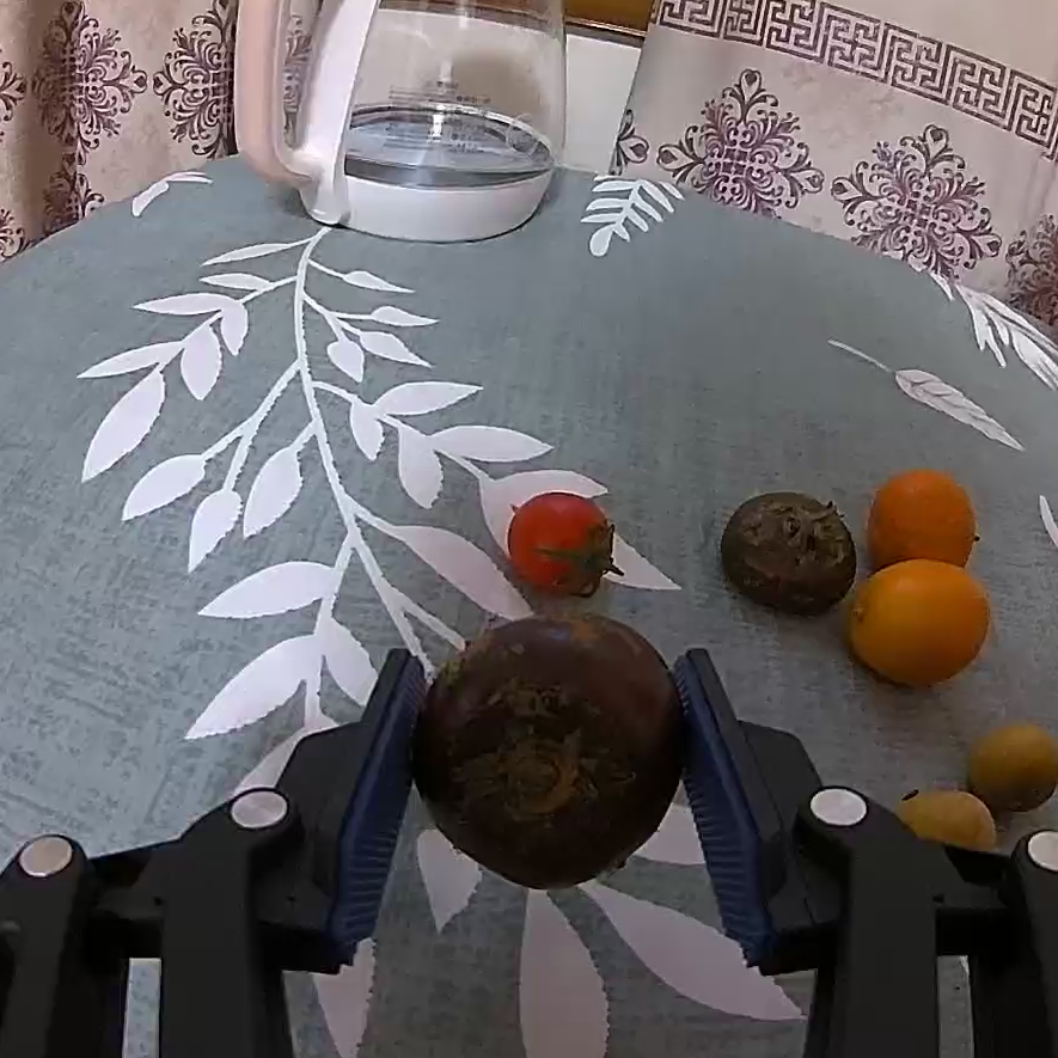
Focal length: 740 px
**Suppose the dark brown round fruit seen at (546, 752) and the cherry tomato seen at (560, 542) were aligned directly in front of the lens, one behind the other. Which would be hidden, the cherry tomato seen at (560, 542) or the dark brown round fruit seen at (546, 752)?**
the cherry tomato

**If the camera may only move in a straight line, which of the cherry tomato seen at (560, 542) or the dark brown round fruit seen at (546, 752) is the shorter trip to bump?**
the dark brown round fruit

